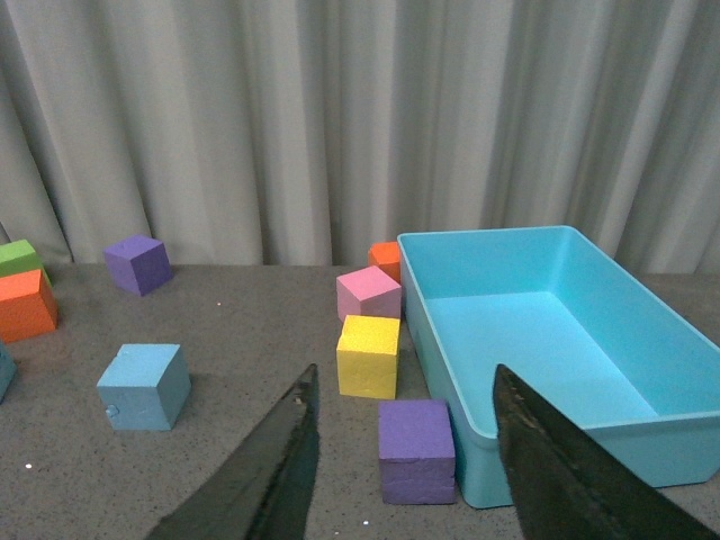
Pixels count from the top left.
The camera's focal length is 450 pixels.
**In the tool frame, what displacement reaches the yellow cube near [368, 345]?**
1 millimetre left; 210 millimetres down; 270 millimetres forward

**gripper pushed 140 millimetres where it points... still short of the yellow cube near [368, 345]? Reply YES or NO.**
YES

